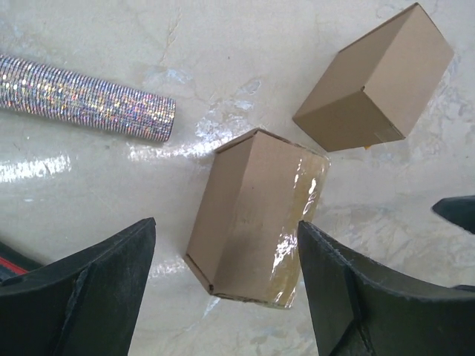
> To fix the centring error on the box at column 368, row 100, should the camera be rotated right or left?
Right
> With x growing to the right, is centre_x minus the box at column 368, row 100's x less than zero?
Yes
